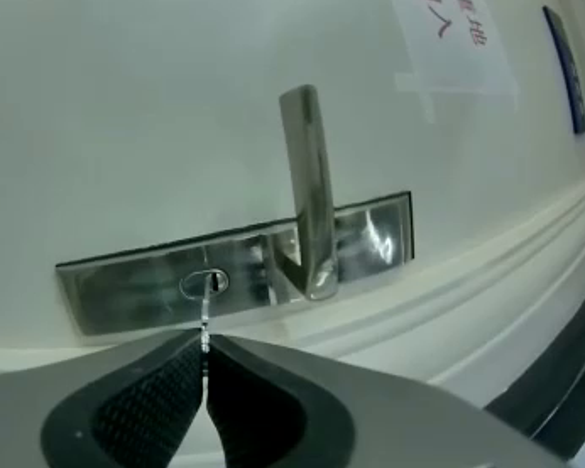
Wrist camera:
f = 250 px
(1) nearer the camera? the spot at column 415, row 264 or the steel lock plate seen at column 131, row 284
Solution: the steel lock plate seen at column 131, row 284
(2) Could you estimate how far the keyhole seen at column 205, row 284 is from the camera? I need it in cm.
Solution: 19.8 cm
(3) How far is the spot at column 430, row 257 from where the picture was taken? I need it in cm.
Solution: 28.1 cm
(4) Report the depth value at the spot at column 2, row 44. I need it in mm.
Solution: 95 mm
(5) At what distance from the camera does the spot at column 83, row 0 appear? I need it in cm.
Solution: 11.9 cm
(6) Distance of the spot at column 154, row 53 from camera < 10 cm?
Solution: nope
